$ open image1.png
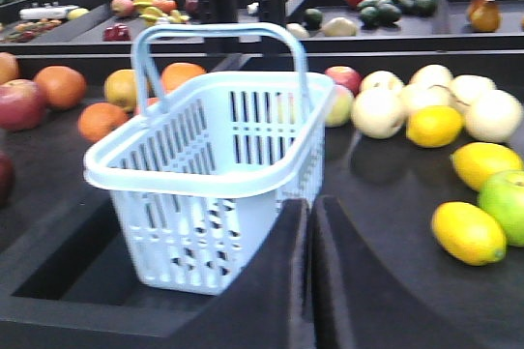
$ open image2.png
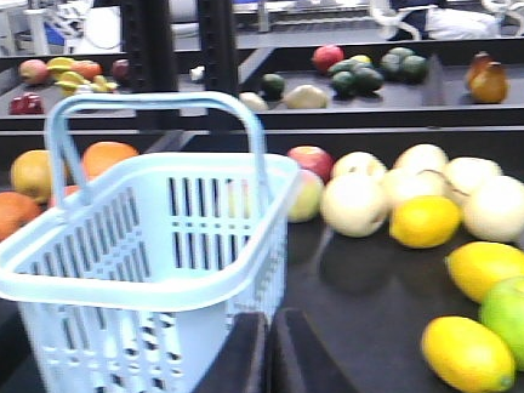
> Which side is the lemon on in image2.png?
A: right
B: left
A
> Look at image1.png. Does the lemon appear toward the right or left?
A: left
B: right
B
